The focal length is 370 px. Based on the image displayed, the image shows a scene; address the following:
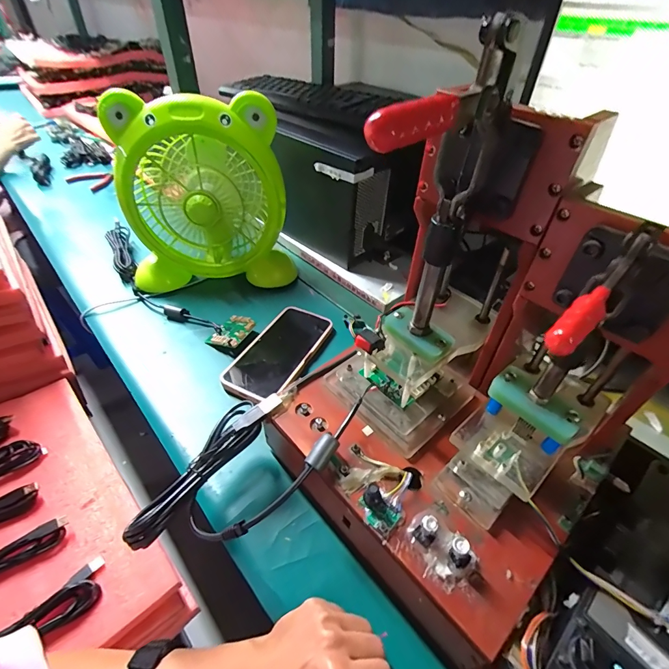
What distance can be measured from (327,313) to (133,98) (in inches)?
14.89

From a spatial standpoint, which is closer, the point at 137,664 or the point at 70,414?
the point at 137,664

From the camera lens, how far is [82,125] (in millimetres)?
1164

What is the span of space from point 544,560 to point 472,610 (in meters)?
0.065

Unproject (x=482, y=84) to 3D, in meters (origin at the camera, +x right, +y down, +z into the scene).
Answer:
(0.079, -0.133, 0.198)

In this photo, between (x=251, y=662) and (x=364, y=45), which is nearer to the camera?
(x=251, y=662)

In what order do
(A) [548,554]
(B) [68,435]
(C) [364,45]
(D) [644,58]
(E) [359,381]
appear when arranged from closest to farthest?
(A) [548,554]
(E) [359,381]
(D) [644,58]
(B) [68,435]
(C) [364,45]

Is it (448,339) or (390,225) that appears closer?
(448,339)

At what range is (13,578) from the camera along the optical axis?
0.447 metres

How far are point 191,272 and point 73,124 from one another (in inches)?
38.41

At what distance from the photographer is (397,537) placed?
27.3 cm

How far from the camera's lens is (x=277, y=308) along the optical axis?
61.1cm

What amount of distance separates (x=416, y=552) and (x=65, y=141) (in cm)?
140.4

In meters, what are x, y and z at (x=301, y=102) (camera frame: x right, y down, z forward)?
(-0.057, -0.400, 0.639)

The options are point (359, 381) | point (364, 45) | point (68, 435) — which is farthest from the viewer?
point (364, 45)

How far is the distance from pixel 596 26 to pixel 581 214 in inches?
13.92

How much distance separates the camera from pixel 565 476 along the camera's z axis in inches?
11.99

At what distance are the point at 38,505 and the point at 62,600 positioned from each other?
145mm

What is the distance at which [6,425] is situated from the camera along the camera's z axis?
0.575m

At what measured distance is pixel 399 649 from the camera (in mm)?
289

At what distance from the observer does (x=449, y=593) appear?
248mm

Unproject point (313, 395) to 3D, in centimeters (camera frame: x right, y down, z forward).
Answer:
(-2.1, 6.1, 36.7)

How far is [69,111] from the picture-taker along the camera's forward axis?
1.183m
